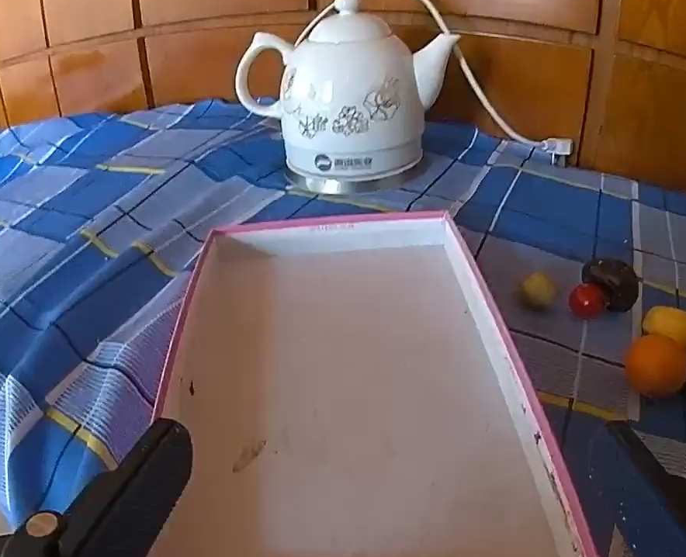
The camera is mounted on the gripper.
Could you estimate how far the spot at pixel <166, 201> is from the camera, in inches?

18.3 in.

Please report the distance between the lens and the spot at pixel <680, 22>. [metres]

0.378 m.

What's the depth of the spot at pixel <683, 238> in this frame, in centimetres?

38.5 cm.

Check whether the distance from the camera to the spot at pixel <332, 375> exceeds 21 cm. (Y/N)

Y.

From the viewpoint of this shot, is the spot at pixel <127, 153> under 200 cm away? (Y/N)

Y.

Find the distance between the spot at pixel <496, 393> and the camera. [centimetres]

25.4 cm.

